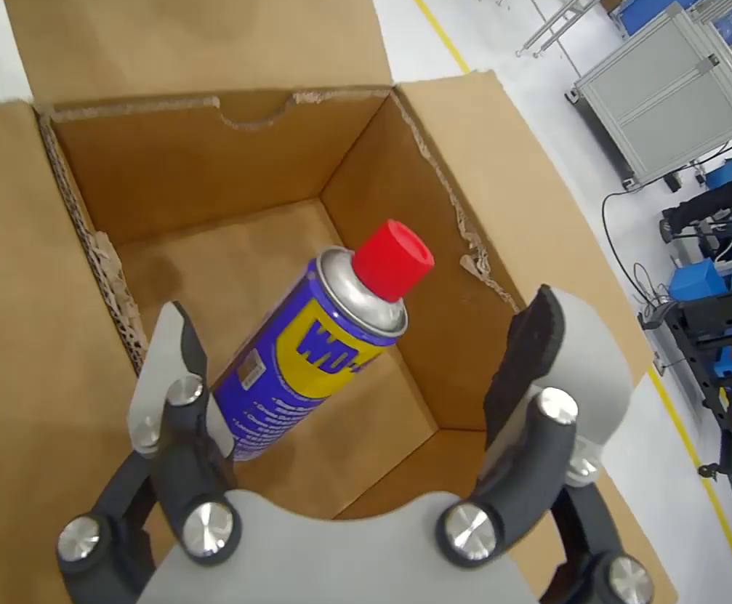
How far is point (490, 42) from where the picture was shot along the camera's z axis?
238.2cm

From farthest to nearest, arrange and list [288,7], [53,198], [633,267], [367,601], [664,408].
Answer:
1. [633,267]
2. [664,408]
3. [288,7]
4. [53,198]
5. [367,601]

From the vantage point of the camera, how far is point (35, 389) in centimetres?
11.2

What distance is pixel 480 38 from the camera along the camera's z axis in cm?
233.0

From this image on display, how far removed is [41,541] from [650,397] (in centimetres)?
255.7

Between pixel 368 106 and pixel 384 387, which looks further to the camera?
pixel 384 387

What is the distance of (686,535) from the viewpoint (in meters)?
1.70

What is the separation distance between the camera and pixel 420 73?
5.956ft

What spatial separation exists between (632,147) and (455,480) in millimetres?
3320

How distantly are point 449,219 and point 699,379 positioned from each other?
2765mm

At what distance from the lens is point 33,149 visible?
0.429 feet

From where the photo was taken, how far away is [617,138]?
261.3 cm

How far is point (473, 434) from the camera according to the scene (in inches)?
13.06

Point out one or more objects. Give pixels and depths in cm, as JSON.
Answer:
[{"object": "red-capped spray can", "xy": [323, 349], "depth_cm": 17.8}]

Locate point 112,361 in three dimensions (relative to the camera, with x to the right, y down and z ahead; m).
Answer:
(-0.097, 0.023, 0.126)

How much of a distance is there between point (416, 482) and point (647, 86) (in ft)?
10.94

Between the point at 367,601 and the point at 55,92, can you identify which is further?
the point at 55,92

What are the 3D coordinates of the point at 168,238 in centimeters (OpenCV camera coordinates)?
(-17.6, -5.5, 29.5)
